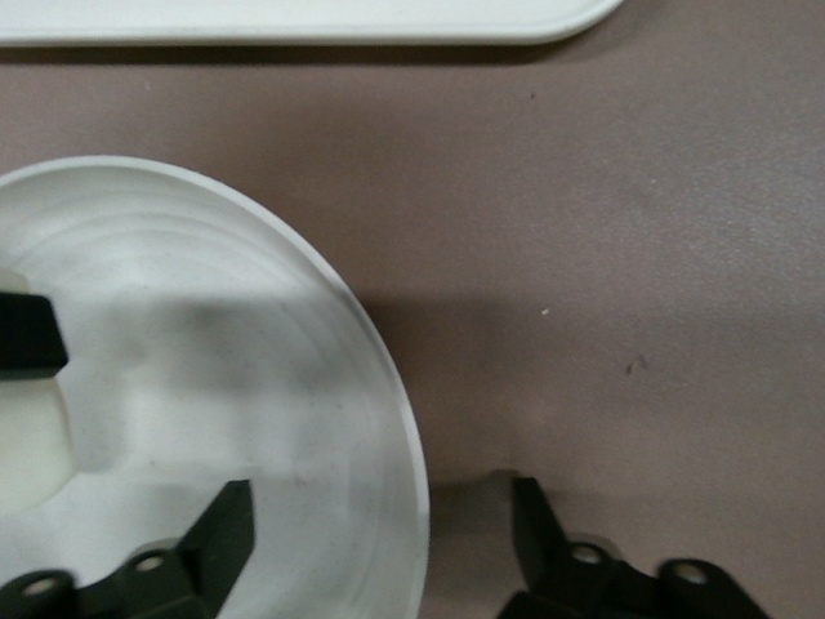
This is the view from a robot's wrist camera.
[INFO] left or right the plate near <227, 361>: left
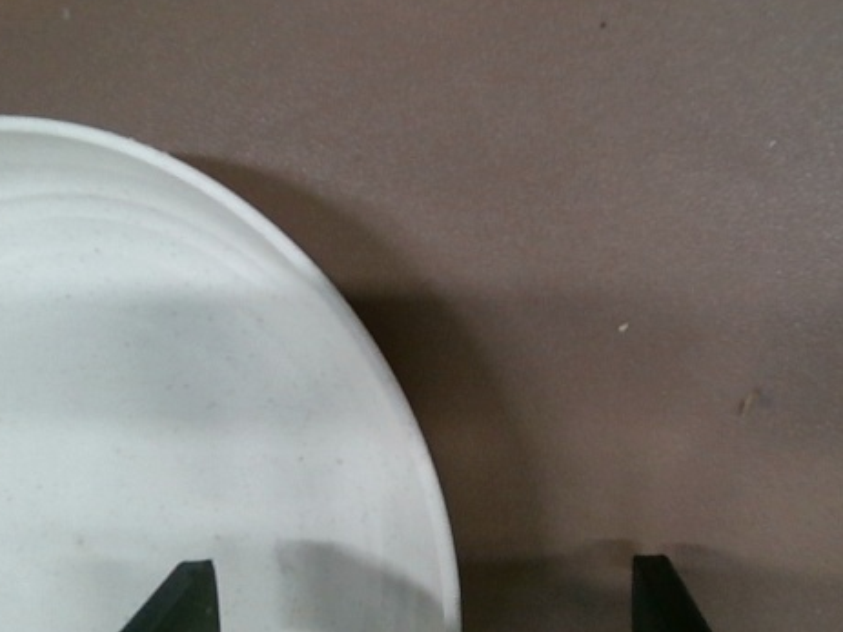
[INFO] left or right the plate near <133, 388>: left
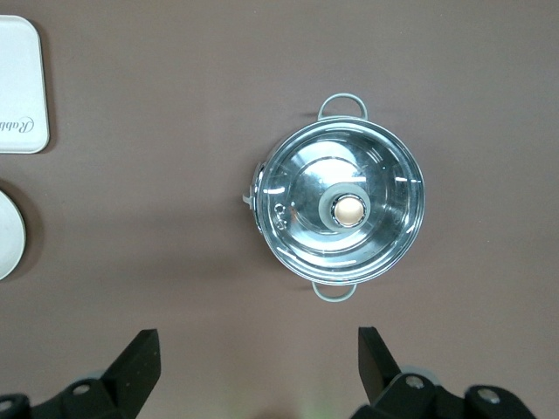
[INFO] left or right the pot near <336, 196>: right
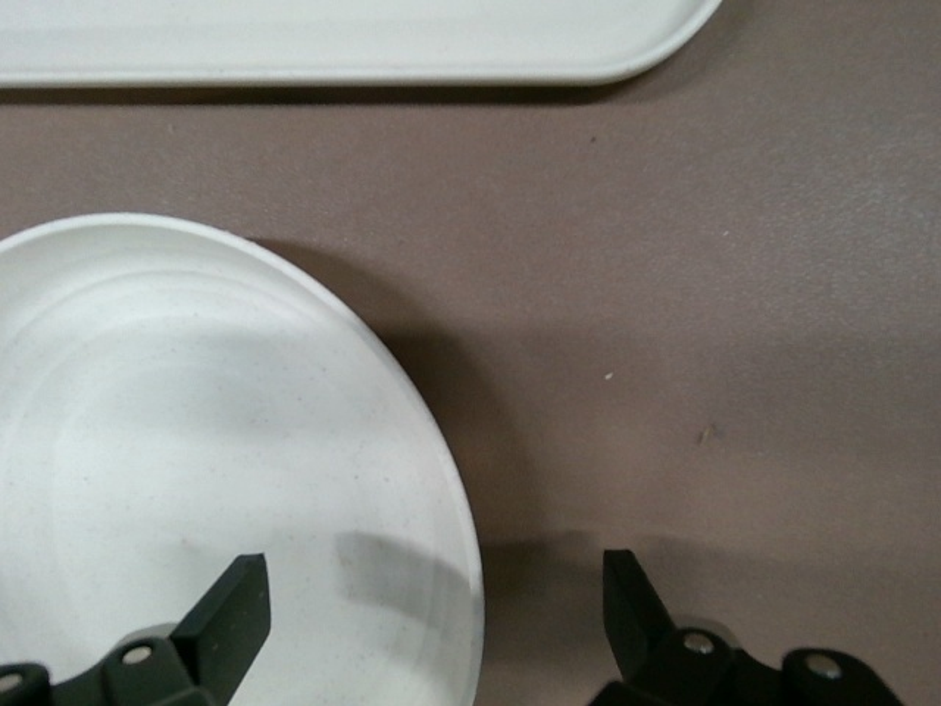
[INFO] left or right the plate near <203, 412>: left
